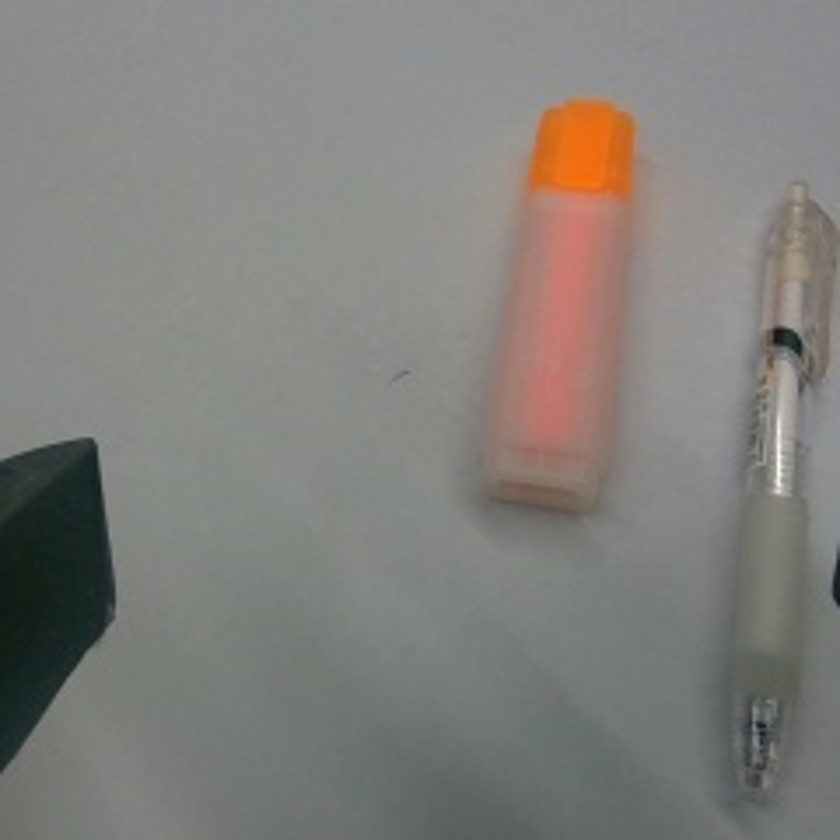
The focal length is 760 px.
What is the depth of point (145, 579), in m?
0.155
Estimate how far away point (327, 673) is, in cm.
14.2
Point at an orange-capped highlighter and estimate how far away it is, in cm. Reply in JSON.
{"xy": [561, 316], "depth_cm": 16.4}
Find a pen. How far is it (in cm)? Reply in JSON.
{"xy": [806, 236], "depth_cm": 18.9}
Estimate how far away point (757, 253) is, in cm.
19.1
